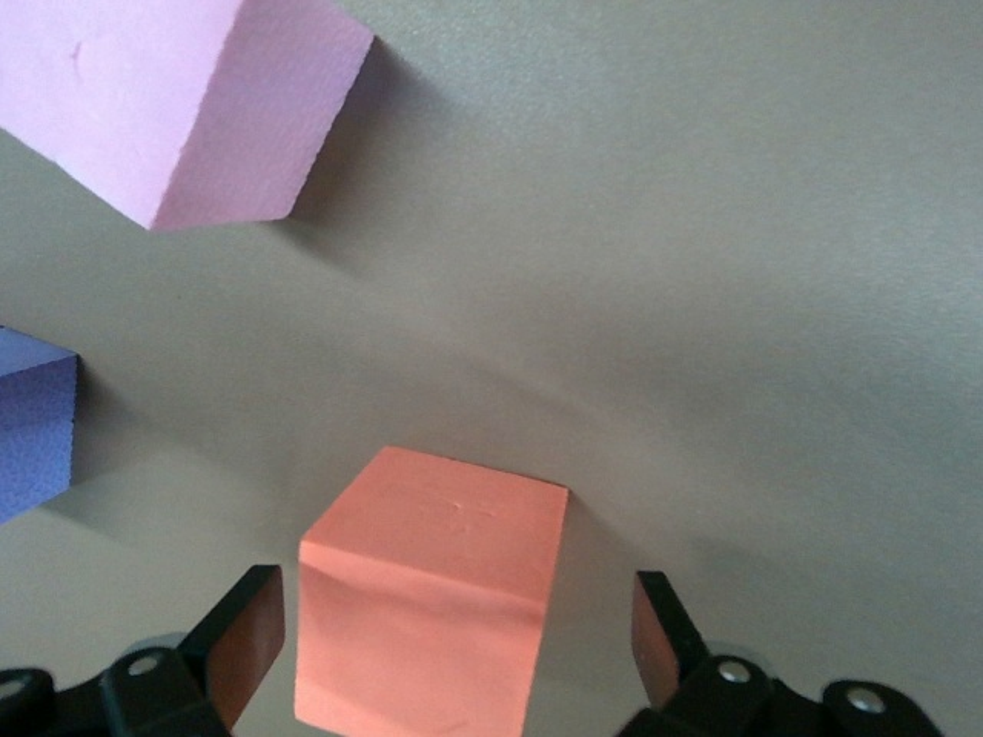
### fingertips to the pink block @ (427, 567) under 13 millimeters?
No

